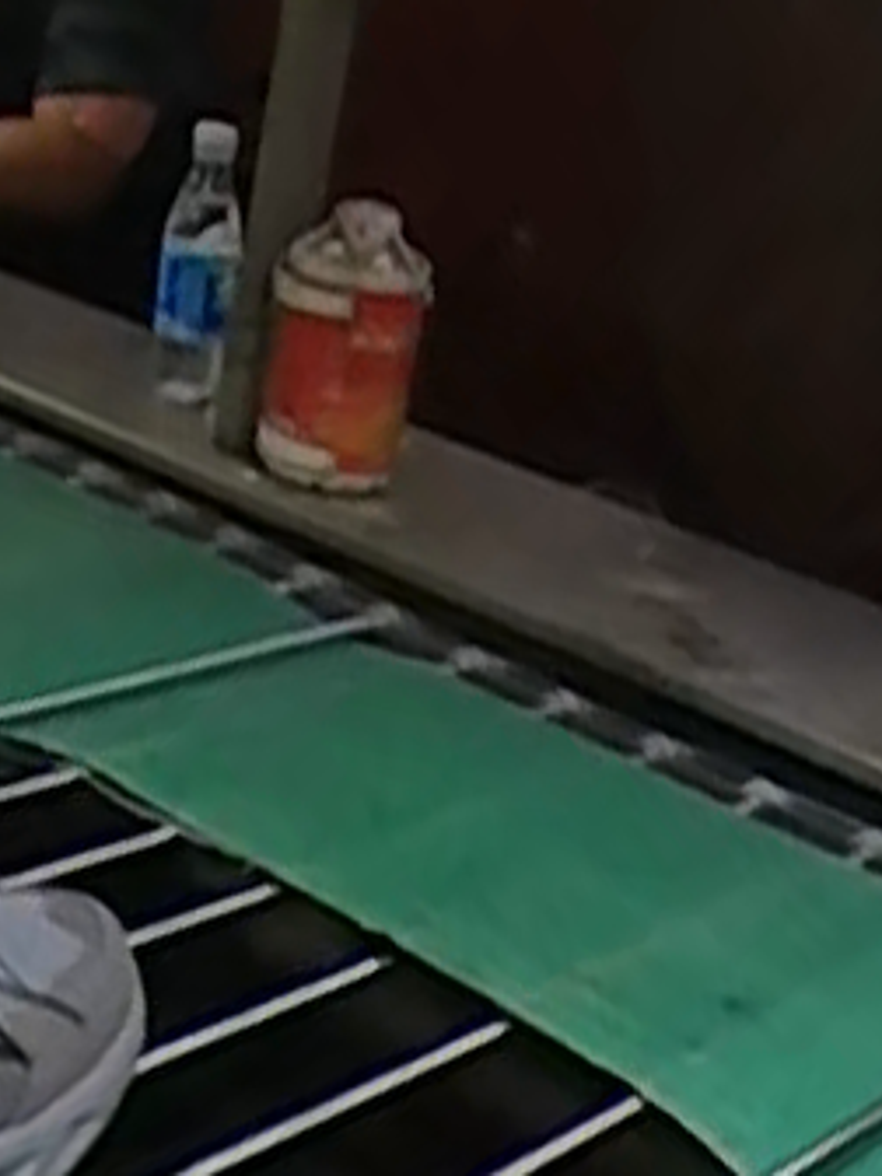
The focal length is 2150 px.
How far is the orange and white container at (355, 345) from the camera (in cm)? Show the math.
Endpoints: (371, 197), (307, 487)
Physical size: about 19.1 cm
Size in pixels = sqrt((371 - 307)^2 + (487 - 197)^2) = 297 px
Depth = focal length * physical size / size in pixels = 2150 * 19.1 / 297 = 138.3 cm
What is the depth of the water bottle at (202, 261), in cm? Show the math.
Endpoints: (215, 118), (179, 403)
Physical size: about 20.0 cm
Size in pixels = sqrt((215 - 179)^2 + (403 - 118)^2) = 287 px
Depth = focal length * physical size / size in pixels = 2150 * 20.0 / 287 = 149.8 cm
